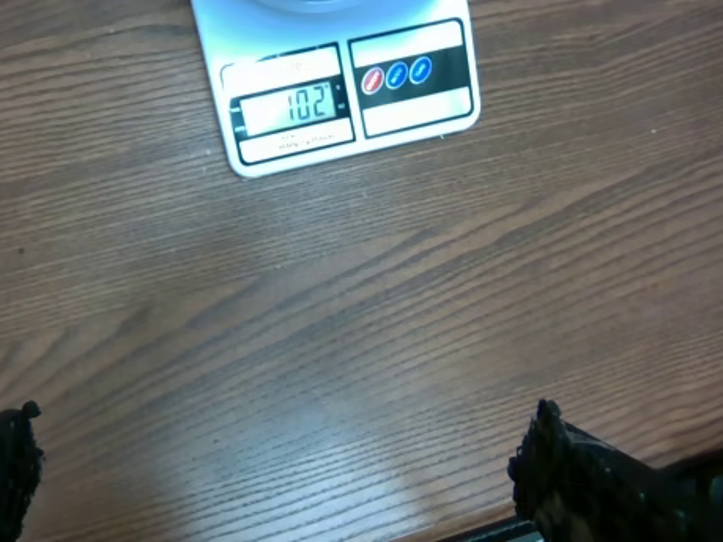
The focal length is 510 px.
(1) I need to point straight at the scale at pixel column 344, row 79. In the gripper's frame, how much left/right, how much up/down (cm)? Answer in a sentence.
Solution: It's 3 cm right and 4 cm up in the gripper's frame.
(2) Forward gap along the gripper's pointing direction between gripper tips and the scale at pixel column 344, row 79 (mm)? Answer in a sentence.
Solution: Moving straight along its axis, the tool tip reaches the level of the scale at pixel column 344, row 79 after 235 mm.
